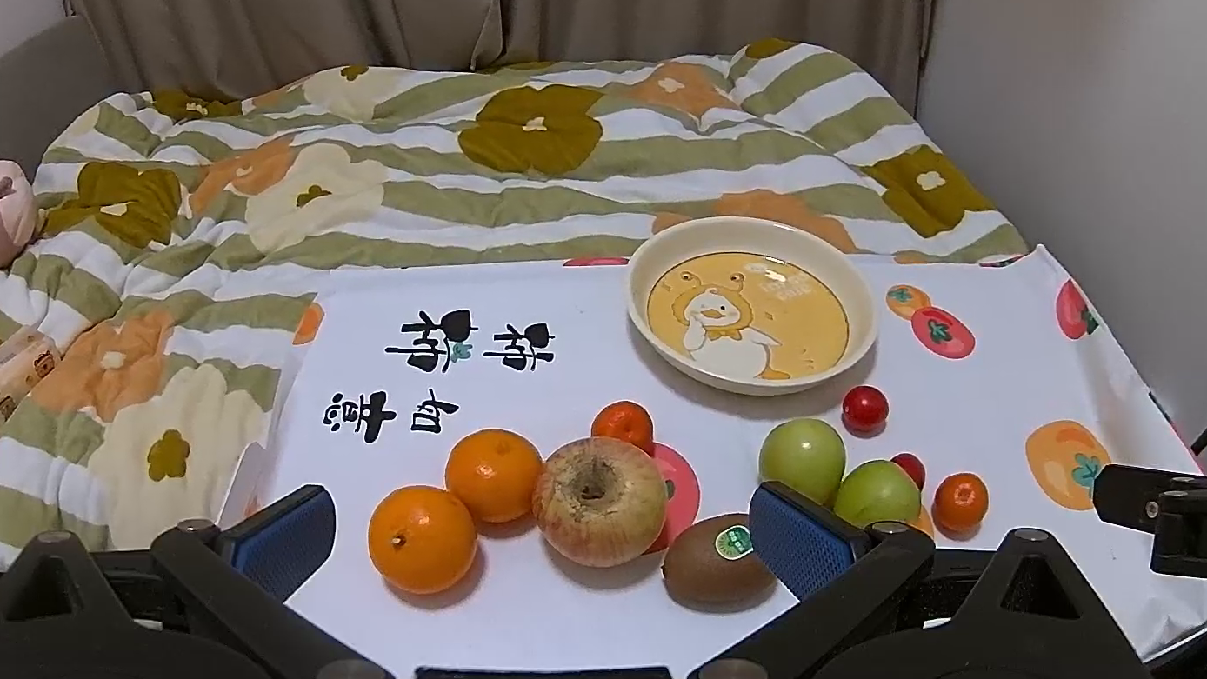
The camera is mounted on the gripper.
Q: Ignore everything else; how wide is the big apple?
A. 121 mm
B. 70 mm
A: B
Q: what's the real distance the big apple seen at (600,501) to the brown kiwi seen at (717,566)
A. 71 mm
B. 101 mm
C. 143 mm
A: A
